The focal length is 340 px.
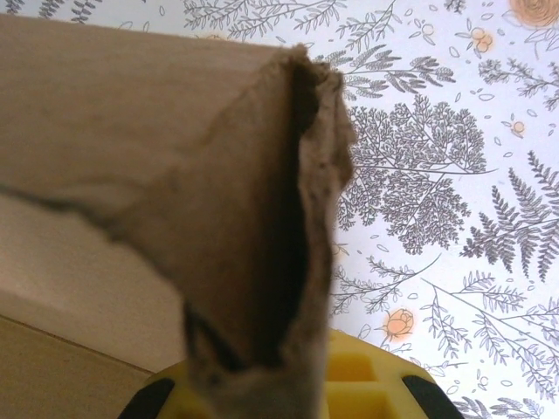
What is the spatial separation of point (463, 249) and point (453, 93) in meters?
0.11

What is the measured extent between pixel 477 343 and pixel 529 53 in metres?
0.21

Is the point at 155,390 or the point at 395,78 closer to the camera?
the point at 155,390

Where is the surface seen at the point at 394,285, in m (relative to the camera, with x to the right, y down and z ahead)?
(0.076, 0.051, 0.229)

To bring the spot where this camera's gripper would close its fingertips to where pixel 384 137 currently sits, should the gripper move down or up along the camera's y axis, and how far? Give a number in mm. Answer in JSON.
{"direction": "up", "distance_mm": 84}

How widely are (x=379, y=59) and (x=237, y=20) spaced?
0.10m

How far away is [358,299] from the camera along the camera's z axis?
0.23m

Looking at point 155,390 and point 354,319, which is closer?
point 155,390

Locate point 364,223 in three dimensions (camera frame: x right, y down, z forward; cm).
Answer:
(5.5, 0.9, 22.8)

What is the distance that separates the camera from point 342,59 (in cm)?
22.9

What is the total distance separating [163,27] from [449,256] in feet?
0.80

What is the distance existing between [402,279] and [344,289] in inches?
1.59

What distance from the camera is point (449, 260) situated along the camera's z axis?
0.23m

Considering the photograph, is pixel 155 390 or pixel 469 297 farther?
pixel 469 297

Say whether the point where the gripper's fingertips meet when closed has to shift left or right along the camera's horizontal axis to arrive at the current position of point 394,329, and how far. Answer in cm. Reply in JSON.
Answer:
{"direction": "right", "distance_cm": 7.4}

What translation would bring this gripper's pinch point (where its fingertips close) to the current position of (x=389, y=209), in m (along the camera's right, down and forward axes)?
(0.071, -0.036, 0.137)

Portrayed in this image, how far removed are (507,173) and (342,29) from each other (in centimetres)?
15.3

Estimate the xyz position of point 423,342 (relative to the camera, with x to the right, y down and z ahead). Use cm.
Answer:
(9.6, 9.1, 23.0)

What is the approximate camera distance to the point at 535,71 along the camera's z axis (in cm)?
24.2

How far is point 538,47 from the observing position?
0.24m

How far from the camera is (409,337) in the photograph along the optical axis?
0.23m

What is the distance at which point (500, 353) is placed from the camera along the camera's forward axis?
0.23 metres

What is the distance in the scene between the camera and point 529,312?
23.7 cm

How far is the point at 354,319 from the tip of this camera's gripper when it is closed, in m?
0.15

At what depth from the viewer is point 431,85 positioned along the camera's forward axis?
0.23 m
